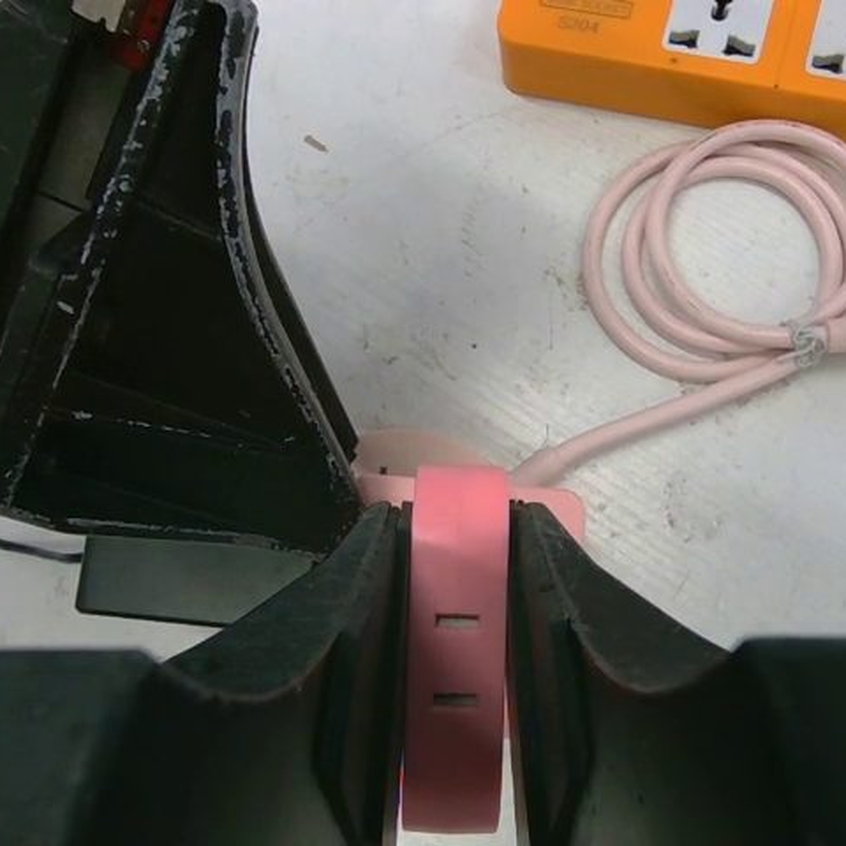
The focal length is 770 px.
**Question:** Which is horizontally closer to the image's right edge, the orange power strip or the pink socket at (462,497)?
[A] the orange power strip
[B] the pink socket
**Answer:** A

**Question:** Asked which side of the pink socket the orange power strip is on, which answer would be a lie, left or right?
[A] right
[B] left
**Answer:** B

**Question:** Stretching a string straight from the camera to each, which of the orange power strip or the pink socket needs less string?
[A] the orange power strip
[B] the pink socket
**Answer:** B

